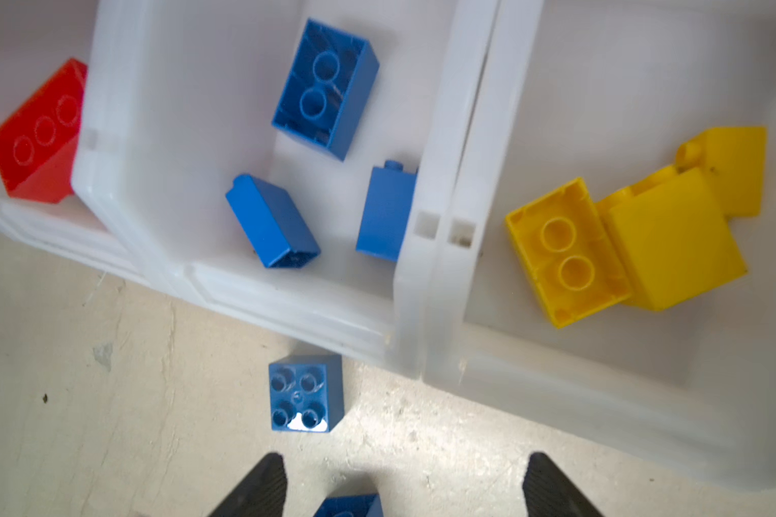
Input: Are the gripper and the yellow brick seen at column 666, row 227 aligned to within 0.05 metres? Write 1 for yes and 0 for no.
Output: 0
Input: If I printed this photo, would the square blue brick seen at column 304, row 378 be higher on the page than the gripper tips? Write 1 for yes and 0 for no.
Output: 1
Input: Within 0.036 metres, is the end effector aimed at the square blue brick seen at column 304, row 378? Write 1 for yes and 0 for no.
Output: 0
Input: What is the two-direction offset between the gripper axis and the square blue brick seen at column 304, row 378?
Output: left 0.048 metres, down 0.028 metres
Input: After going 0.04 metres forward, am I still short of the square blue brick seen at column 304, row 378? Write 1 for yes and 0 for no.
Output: 1
